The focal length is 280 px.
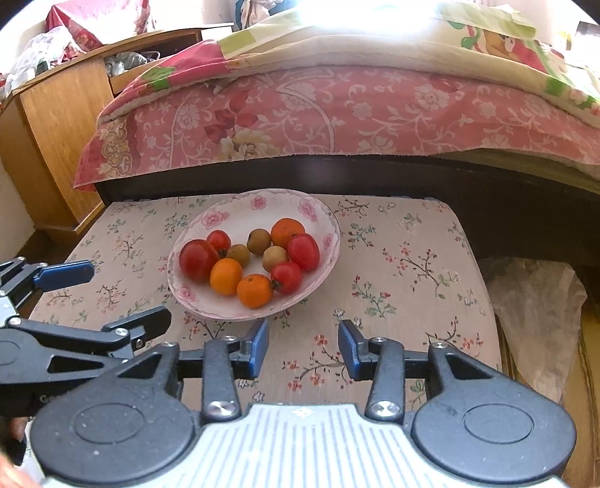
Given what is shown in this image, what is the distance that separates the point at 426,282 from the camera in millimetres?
251

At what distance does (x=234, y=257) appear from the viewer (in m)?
0.276

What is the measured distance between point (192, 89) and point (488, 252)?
51.6cm

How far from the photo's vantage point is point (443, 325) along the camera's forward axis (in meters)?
0.219

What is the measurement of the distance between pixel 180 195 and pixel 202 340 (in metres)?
0.277

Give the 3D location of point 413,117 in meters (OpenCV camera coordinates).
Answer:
(0.131, -0.169, 0.279)

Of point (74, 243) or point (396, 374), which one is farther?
point (74, 243)

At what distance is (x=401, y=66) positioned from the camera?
0.265 metres

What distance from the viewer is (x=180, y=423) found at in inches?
1.89

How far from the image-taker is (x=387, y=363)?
0.080 metres

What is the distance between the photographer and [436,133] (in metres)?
0.282

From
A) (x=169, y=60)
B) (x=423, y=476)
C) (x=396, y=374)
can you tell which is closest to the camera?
(x=423, y=476)

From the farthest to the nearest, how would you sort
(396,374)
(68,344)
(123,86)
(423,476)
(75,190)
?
(123,86) > (75,190) > (68,344) > (396,374) > (423,476)

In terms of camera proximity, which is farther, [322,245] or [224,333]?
[322,245]

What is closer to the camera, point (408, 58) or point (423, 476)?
point (423, 476)

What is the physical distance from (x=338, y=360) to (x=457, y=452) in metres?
0.184

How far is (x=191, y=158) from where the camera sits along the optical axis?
374mm

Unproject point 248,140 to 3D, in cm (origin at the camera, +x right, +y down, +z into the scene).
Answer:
(-7.1, -15.9, 34.2)

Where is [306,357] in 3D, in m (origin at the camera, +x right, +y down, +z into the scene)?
(0.004, 0.079, 0.222)

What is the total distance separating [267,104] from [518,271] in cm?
56.3

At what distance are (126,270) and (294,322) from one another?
0.245m

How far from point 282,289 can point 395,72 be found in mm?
288

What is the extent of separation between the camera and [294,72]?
0.971 feet
